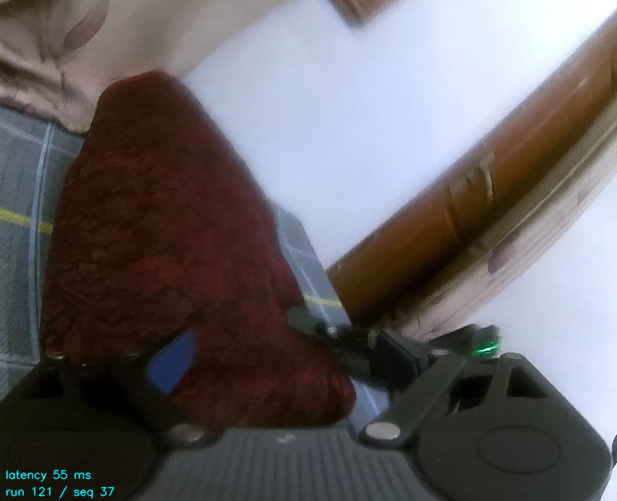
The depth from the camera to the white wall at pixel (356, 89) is 524 mm.
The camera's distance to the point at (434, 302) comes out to 1191 mm.
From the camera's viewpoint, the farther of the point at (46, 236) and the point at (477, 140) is the point at (477, 140).
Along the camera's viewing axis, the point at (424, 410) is 67 mm out.
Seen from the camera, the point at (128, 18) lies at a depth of 272 mm.
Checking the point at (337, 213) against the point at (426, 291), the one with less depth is the point at (337, 213).
